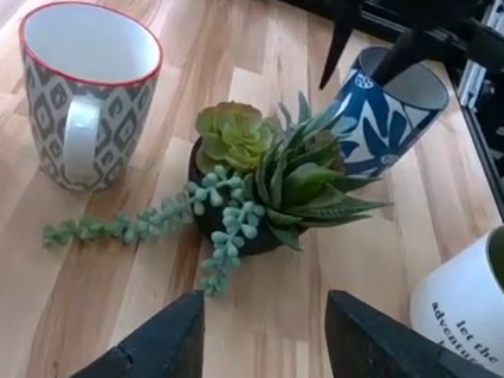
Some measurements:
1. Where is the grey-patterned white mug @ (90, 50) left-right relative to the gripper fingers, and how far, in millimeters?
left: 107 millimeters
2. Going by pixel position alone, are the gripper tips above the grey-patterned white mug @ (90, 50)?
no
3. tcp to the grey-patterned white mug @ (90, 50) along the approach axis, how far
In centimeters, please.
roughly 23.4 centimeters
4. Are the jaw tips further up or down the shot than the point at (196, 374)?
up
